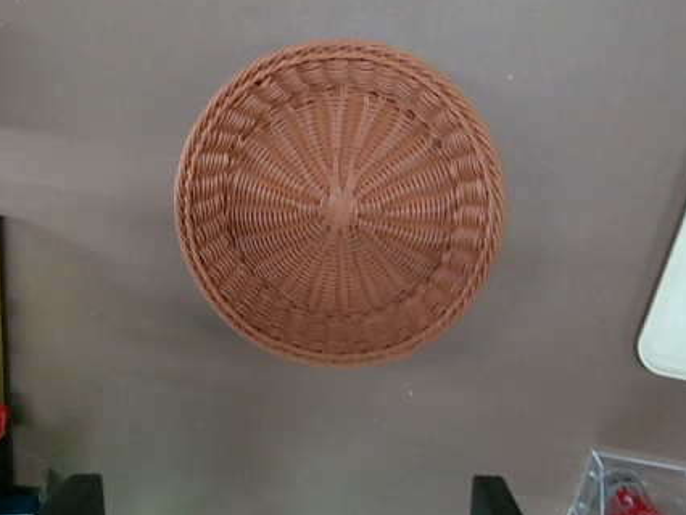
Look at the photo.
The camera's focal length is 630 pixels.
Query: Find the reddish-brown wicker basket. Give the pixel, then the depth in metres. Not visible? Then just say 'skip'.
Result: (340,201), 0.602 m
